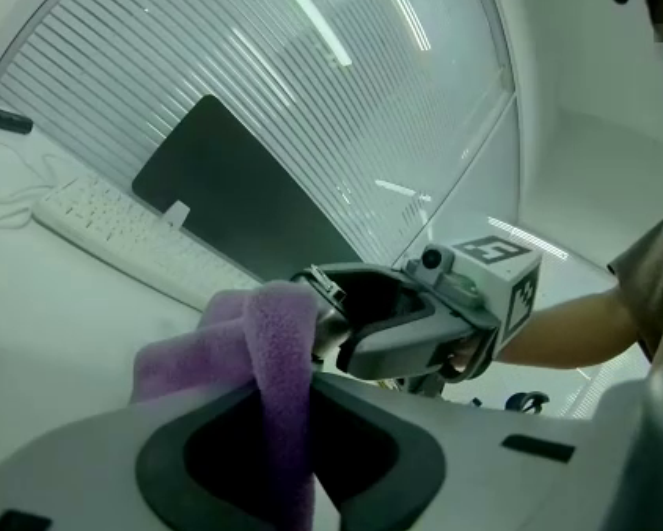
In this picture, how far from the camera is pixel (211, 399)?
7.2 centimeters

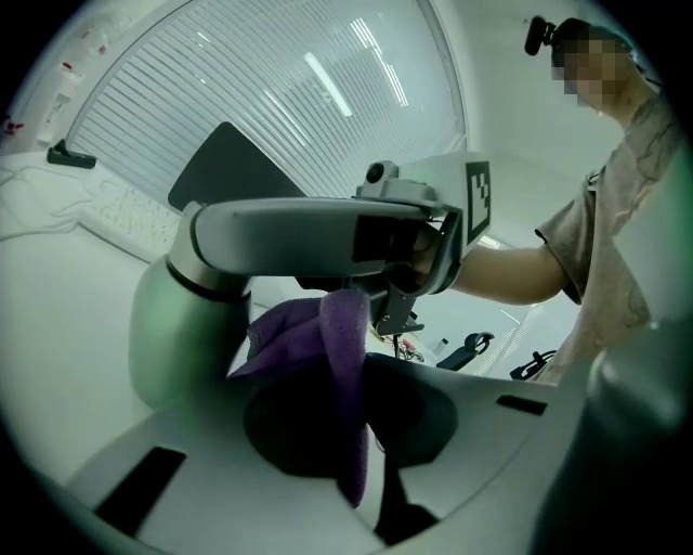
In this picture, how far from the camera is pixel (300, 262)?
7.1 centimeters

